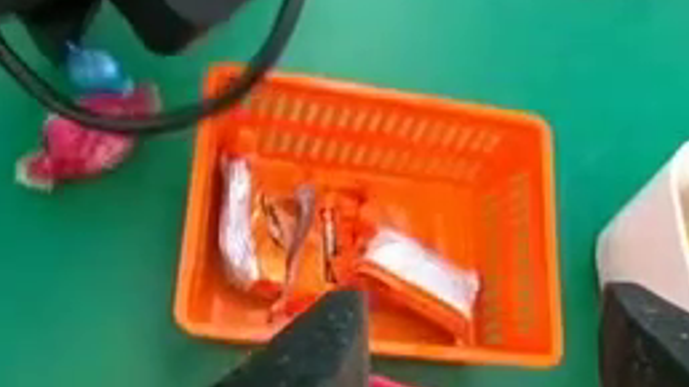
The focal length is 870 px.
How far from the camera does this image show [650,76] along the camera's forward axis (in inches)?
19.10

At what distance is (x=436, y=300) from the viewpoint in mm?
373

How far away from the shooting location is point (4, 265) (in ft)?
1.186

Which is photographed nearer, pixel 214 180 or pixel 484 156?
pixel 214 180

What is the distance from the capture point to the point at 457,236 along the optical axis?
16.20 inches

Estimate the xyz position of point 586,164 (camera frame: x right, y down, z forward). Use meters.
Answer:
(0.128, -0.015, 0.451)

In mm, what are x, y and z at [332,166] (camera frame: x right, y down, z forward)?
(-5, -12, 405)

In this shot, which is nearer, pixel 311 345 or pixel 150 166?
pixel 311 345

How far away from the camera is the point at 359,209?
39.2cm

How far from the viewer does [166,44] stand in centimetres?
29.1

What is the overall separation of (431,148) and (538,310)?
9.0 centimetres

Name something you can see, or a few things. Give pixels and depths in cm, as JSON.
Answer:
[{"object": "orange bin", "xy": [377, 236], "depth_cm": 37.9}]

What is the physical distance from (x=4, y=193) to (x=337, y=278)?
0.144m

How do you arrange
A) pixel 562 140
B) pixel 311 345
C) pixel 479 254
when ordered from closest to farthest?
pixel 311 345, pixel 479 254, pixel 562 140

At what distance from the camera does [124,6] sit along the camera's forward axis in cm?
28.9

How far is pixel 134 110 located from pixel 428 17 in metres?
0.164

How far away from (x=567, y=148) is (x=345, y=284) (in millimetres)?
154

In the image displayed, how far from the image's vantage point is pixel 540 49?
474 millimetres
